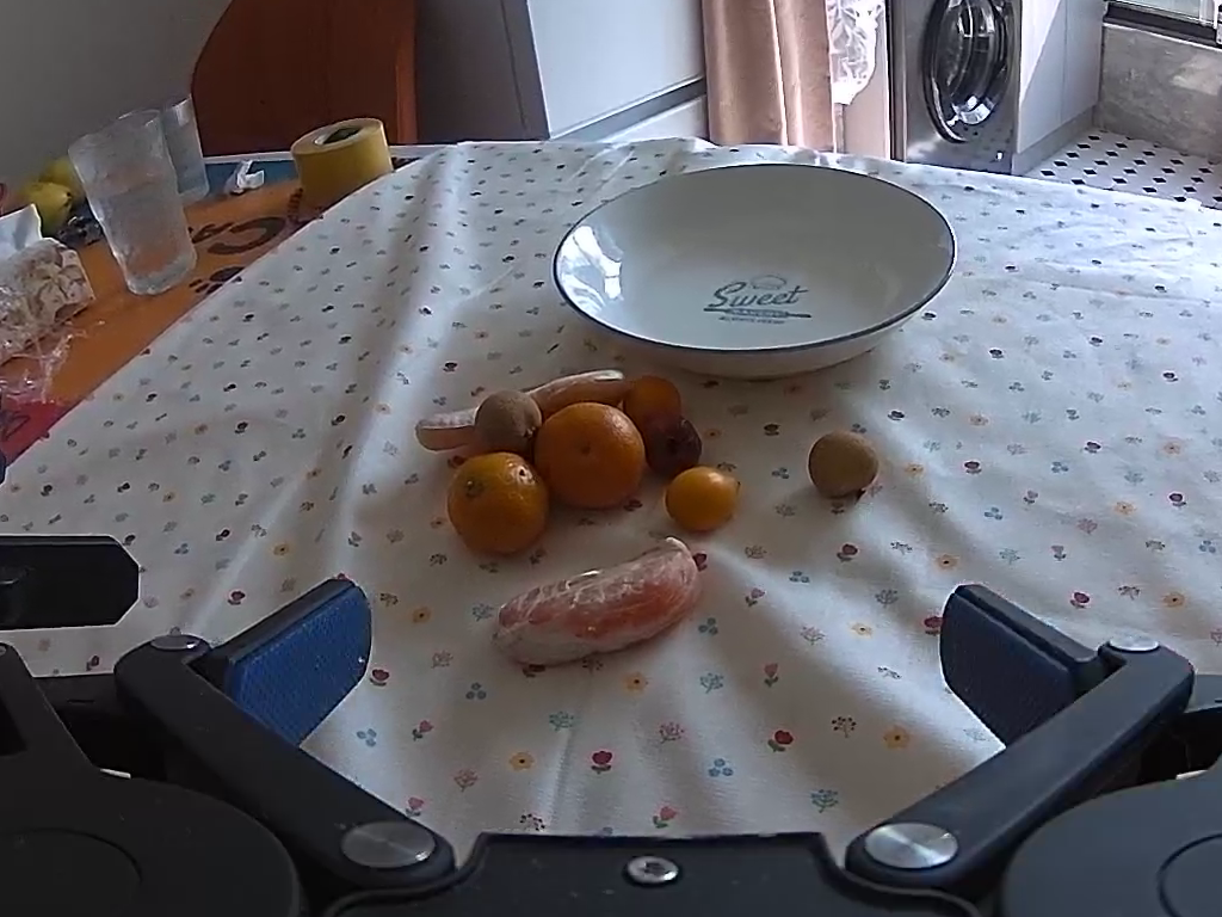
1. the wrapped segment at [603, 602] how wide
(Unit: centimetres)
2.8 centimetres, roughly.
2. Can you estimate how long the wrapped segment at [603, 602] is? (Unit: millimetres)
About 73 millimetres.
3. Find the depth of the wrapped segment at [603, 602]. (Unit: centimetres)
I'd estimate 29.0 centimetres.
